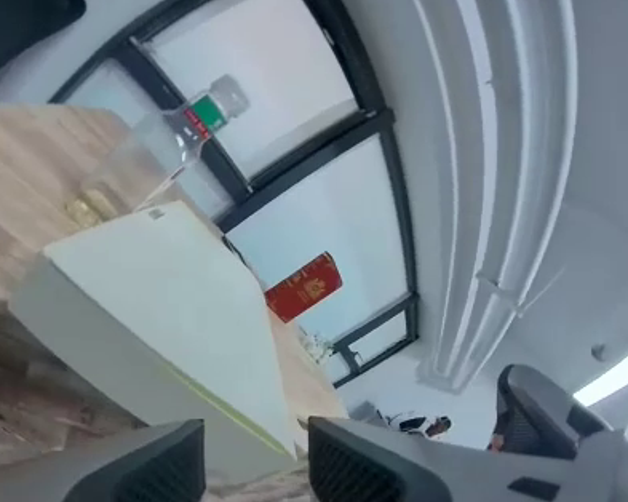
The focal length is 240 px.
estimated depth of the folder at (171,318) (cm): 12.7
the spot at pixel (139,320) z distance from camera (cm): 9.8
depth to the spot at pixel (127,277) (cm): 11.2
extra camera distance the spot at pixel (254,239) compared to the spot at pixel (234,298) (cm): 102.8
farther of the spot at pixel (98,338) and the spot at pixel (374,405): spot at pixel (374,405)
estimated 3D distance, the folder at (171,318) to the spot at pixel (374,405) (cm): 366.3
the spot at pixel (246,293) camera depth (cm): 34.4
